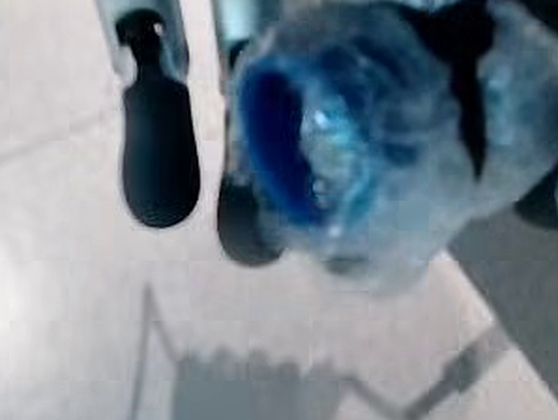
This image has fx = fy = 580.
- What's the spatial distance between the spot at pixel <178, 47> and the spot at pixel <502, 285>, in centimeters? Round it. Write numbers in words.
- forty centimetres
- Would you say the spot at pixel <85, 274> is behind the spot at pixel <251, 135>, depth-wise, from the camera's view? Return a boolean.
- true
- How far are the spot at pixel <118, 224> and the spot at pixel <85, 274> from each other, in centimeters? Round it. Write numbers in words.
- four centimetres
- Say the depth of the spot at pixel <118, 224>. [centimeters] Round it. Write numbers in words.
- forty-one centimetres
- What's the straight distance from the spot at pixel <251, 135> over to the spot at pixel <525, 23>, in centimeters? Round it. Write numbers in words.
- five centimetres
- Quick one: depth of the spot at pixel <98, 192>, in centimeters? Round it. Write numbers in words.
- forty-two centimetres
- Looking at this photo, what's the depth of the spot at pixel <525, 23>, in centimeters? Round it. Write numbers in words.
- nine centimetres
- How far does the spot at pixel <178, 47> lie from the point of view of this shot, in centimeters? Round it. Write numbers in words.
- thirteen centimetres
